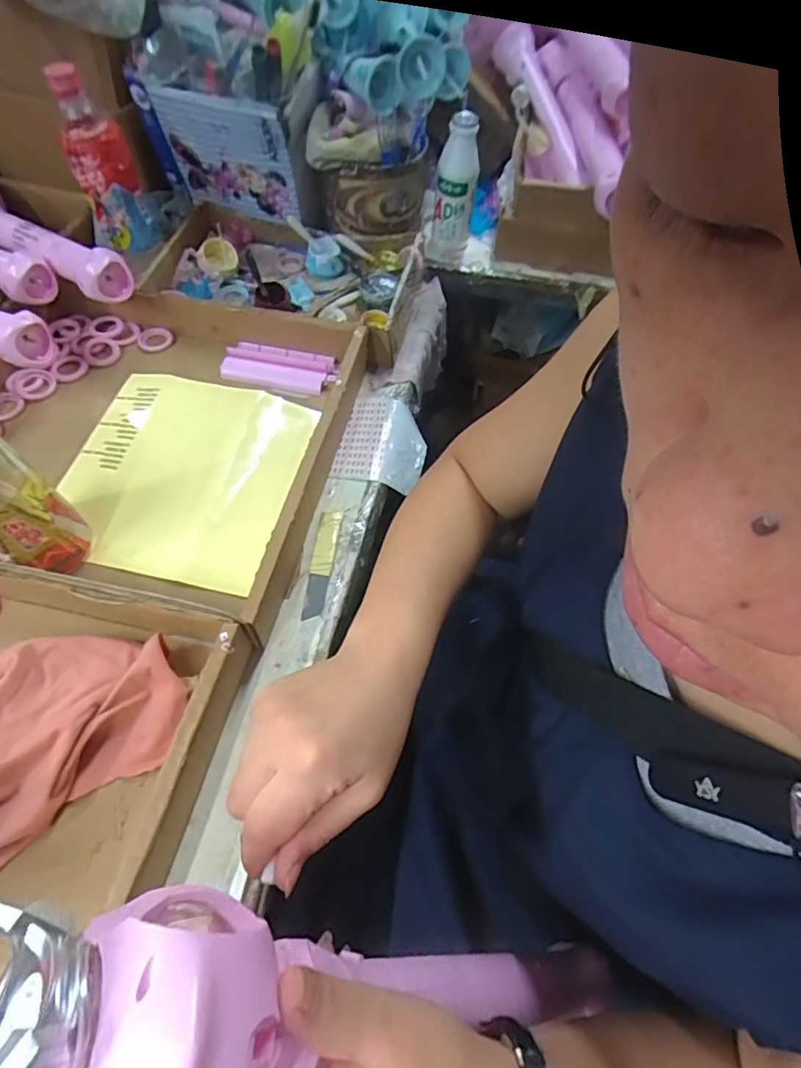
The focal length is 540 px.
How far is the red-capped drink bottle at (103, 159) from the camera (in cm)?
56.6
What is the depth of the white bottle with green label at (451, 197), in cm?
68.1
